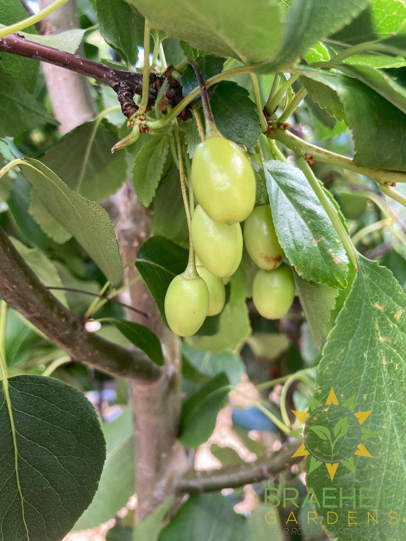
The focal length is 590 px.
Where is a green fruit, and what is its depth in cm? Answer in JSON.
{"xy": [223, 180], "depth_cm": 13.4}
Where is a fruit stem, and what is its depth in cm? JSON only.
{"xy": [187, 210], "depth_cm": 16.4}
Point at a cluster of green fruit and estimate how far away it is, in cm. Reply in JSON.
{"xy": [226, 242], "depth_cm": 15.0}
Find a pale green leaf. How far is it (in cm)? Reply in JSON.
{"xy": [305, 227], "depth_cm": 16.3}
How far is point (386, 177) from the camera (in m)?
0.161
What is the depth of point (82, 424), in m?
0.181
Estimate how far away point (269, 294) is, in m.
0.176
